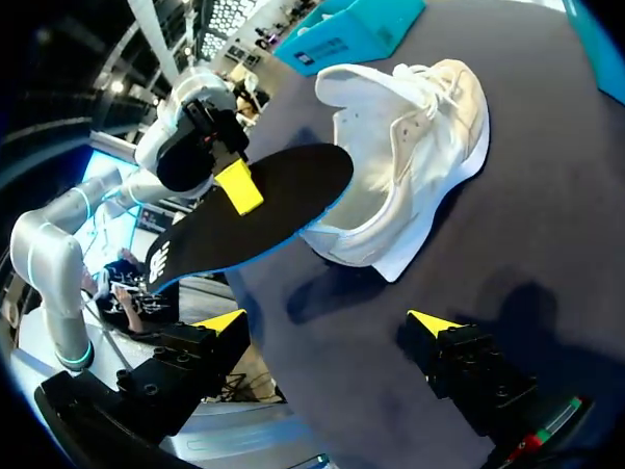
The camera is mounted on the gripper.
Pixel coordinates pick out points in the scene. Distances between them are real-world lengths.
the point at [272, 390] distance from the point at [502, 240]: 1.856m.
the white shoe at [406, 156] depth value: 0.142m.
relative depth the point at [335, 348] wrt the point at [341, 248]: 0.079m.
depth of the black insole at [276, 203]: 0.158m.
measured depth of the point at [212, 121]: 0.173m.
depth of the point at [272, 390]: 1.419m.
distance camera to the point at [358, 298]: 0.252m.
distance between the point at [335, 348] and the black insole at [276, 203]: 0.203m.
